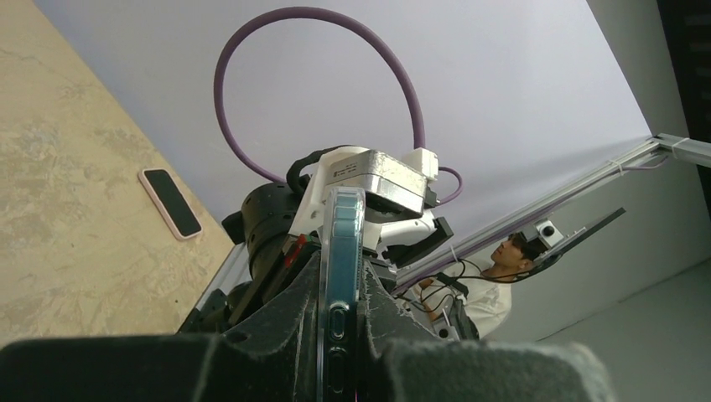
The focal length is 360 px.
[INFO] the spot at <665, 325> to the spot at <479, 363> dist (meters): 3.49
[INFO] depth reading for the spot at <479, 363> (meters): 0.03
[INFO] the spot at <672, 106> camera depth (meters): 2.20
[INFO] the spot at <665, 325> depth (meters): 2.60
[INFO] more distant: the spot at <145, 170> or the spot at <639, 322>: spot at <639, 322>
